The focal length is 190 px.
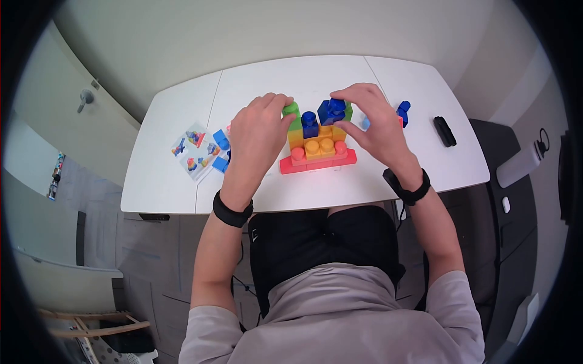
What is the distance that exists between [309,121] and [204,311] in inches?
15.60

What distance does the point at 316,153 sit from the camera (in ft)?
1.302

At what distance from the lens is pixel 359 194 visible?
18.26 inches

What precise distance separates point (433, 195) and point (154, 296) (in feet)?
5.985

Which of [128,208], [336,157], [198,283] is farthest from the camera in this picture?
[128,208]

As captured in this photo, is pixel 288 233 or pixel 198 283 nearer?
pixel 198 283

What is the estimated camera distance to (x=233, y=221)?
28.0cm

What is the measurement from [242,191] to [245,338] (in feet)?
0.780

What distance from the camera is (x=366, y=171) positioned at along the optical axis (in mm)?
461

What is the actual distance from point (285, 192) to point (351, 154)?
0.190 metres

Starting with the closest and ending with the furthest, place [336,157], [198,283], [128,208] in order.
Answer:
[198,283], [336,157], [128,208]

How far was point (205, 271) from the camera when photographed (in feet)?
0.946

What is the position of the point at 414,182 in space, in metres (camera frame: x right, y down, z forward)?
(0.207, 0.008, 0.256)

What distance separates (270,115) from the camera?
0.247m

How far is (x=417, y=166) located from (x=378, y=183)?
0.211 m

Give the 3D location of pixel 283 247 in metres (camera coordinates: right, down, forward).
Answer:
(-0.013, 0.193, 0.489)

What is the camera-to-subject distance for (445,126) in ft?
1.472

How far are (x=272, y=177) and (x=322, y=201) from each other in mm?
139

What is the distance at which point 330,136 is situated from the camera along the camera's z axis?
1.252 feet

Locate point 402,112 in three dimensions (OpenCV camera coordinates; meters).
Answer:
(0.344, -0.196, 0.464)

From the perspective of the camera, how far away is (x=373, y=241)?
45.8 centimetres

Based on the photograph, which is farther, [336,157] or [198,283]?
[336,157]
